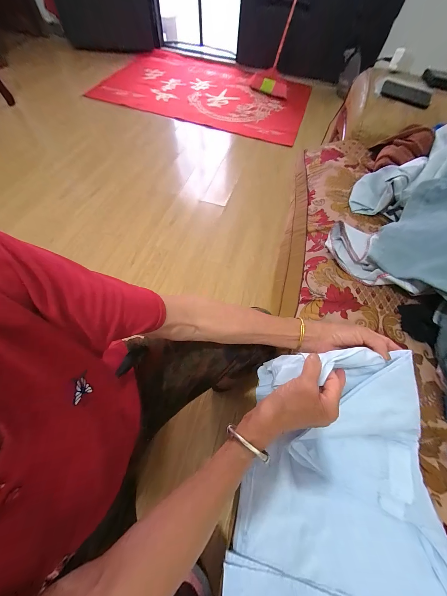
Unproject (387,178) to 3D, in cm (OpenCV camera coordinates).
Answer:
(43.3, -31.6, 56.2)

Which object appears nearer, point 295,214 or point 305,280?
point 305,280

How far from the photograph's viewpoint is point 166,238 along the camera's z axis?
1.053m

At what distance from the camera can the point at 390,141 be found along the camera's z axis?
0.666m

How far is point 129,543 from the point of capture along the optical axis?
194mm

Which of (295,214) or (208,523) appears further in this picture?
(295,214)

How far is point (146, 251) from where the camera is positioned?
3.488 feet

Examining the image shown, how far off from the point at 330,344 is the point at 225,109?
2262mm

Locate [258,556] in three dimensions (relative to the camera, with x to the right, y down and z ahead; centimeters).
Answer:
(4.8, 36.3, 29.9)

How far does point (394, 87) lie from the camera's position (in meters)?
0.714

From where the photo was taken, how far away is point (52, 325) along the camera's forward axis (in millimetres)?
198

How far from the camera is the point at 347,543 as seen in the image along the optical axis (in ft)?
0.929

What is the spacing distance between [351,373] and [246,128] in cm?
200.0

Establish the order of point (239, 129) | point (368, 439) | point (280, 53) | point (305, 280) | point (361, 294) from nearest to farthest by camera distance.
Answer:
point (368, 439), point (361, 294), point (305, 280), point (239, 129), point (280, 53)

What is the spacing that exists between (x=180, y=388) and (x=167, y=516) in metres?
0.203

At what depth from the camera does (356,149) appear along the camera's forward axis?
717 millimetres

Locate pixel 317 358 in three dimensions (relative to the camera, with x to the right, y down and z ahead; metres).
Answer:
(0.129, 0.083, 0.294)

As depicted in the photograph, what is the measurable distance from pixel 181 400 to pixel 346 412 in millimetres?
273

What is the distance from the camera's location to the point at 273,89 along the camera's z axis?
208.4 centimetres

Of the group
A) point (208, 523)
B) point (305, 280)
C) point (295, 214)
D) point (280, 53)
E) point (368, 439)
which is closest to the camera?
point (208, 523)

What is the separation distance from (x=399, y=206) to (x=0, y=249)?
769mm

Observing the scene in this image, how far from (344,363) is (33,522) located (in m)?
0.382

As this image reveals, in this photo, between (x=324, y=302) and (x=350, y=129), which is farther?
(x=350, y=129)
